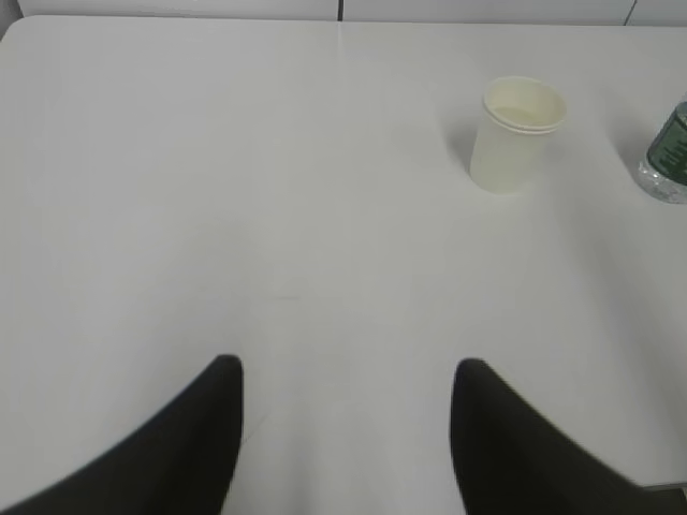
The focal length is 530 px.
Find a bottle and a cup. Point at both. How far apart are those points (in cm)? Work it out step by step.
Bottle: pixel (659, 174), depth ≈ 46.7 cm
Cup: pixel (523, 107), depth ≈ 46.5 cm
Gap across the image ≈ 13.3 cm
Depth gap = 46.7 − 46.5 = 0.2 cm
Straight-line distance = √(gap across the image² + depth gap²) = √(13.3² + 0.2²) = 13.3 cm
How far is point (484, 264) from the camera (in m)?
0.421
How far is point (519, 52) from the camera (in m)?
0.632
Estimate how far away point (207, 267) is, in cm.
40.3
